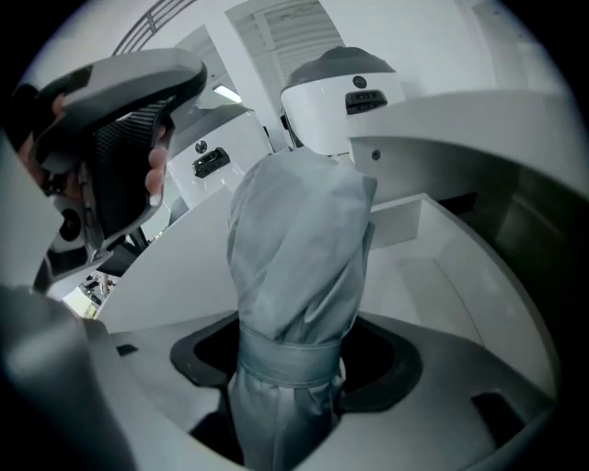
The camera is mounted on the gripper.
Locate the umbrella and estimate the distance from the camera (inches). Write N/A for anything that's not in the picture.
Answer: column 299, row 247, 1.8 inches
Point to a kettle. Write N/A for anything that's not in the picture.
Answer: N/A
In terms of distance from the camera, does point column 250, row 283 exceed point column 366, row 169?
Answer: no
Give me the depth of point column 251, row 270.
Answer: Estimated at 2.1 inches.
